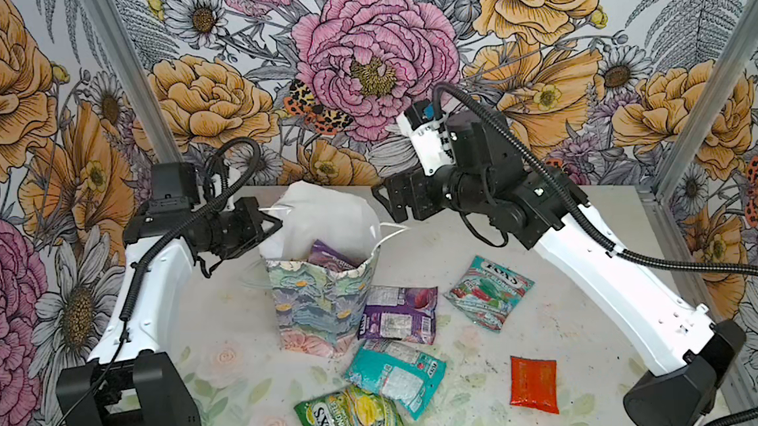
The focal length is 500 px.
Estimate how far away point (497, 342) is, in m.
0.974
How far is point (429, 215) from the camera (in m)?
0.668
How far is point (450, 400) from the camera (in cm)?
90.2
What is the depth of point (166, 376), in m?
0.451
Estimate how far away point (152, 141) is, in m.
1.111
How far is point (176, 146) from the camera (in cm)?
117.1
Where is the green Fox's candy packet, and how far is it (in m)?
(354, 417), 0.845 m
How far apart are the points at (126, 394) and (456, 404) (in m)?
0.572
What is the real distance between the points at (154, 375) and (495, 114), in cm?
42.1
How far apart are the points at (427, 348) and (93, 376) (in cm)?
61.7
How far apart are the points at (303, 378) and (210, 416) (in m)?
0.170
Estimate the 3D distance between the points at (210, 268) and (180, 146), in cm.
56.5
